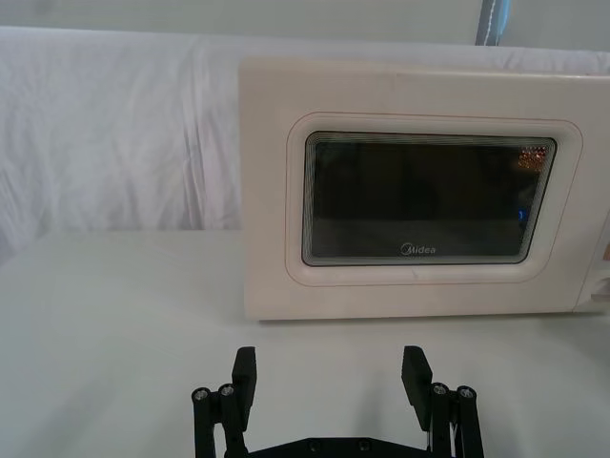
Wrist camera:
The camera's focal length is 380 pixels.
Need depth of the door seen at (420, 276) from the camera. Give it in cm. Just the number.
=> 37.6
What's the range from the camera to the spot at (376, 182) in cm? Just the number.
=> 33.6
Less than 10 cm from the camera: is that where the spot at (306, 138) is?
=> No
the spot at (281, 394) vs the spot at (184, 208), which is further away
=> spot at (184, 208)
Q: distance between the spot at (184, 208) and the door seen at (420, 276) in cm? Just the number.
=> 45.8
